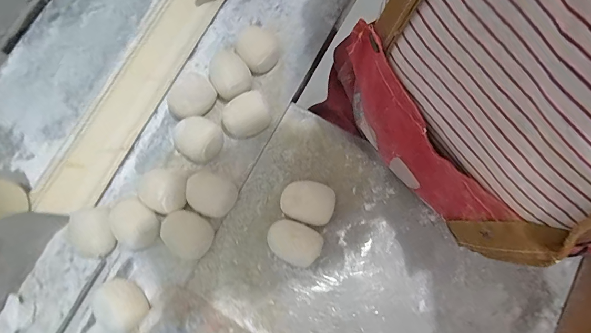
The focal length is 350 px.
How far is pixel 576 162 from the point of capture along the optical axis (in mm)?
229

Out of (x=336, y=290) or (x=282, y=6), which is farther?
(x=282, y=6)

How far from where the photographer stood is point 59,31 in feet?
1.686

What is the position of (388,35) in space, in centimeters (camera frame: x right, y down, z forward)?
(8.1, -11.4, 30.2)

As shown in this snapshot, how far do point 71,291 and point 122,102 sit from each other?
10.06 inches

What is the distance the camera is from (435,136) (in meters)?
0.307

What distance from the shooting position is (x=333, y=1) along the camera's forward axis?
0.527 meters

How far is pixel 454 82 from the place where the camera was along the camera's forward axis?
0.916 ft

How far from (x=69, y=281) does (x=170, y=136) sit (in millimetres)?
224

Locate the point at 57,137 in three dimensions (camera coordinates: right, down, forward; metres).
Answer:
(-0.336, -0.041, 0.489)

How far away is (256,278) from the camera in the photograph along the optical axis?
17.67 inches

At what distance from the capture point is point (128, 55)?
0.499 meters

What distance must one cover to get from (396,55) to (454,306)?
0.337m

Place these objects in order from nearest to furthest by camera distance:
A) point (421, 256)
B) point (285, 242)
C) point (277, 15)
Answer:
point (285, 242), point (421, 256), point (277, 15)

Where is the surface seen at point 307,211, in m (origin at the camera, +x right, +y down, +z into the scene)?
(0.015, 0.057, 0.440)

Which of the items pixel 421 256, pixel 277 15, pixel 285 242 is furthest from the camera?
pixel 277 15

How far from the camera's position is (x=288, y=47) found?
51.4 cm

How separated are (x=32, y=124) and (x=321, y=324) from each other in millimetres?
486

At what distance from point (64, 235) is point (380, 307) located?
42.0 centimetres

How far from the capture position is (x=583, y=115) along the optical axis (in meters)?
0.215

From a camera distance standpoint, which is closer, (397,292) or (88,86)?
(397,292)

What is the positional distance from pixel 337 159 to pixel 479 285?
0.250 meters

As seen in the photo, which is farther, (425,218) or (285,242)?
(425,218)
